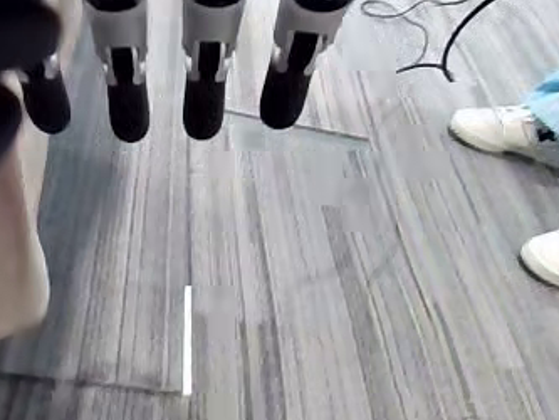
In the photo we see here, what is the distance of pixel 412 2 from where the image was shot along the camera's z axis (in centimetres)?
127.2

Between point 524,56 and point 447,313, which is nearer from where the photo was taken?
point 447,313

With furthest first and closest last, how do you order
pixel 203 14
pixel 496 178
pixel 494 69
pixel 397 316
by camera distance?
pixel 494 69 → pixel 496 178 → pixel 397 316 → pixel 203 14

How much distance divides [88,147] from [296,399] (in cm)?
42.4

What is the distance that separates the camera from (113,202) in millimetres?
651

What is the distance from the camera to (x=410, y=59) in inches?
44.06

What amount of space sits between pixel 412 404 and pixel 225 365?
0.221 metres

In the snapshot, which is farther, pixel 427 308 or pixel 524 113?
pixel 524 113

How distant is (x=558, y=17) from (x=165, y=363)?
1371 millimetres

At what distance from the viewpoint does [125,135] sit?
187 mm

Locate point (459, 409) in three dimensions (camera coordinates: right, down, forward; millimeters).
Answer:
(204, 232, 641)

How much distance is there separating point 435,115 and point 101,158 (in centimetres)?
62.4

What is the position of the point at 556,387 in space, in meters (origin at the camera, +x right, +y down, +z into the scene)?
(0.342, 0.225, 0.716)

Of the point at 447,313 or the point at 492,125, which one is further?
the point at 492,125

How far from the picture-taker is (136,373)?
1.707ft

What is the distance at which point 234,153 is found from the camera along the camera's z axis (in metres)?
0.789

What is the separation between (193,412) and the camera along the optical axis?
1.701 feet

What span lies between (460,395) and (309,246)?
25.2 cm

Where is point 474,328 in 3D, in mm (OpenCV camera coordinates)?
(250, 157, 732)

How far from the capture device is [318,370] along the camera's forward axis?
0.604 meters

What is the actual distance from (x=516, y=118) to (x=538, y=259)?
27.7cm

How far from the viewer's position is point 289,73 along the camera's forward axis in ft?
0.507

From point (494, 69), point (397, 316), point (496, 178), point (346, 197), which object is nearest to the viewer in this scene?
point (397, 316)
